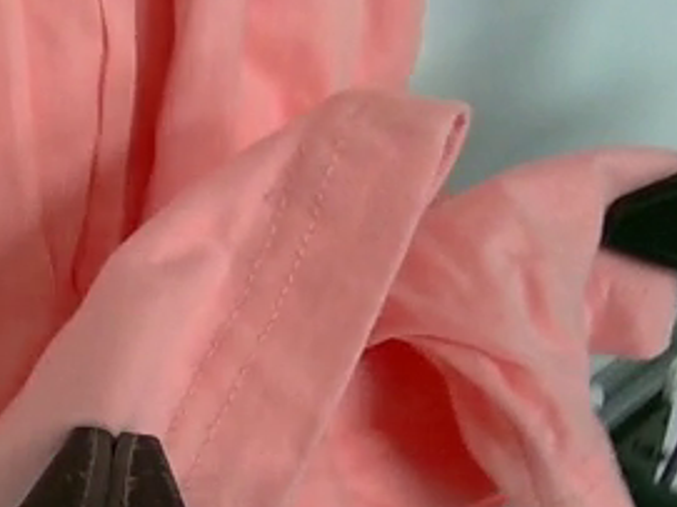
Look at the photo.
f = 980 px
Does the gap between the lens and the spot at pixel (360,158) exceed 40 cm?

No.

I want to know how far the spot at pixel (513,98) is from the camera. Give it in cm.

39.4

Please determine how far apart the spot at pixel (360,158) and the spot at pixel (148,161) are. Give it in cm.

7.7

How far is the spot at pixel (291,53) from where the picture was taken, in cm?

26.1

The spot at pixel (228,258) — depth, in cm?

16.7

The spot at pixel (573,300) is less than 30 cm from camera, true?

Yes.

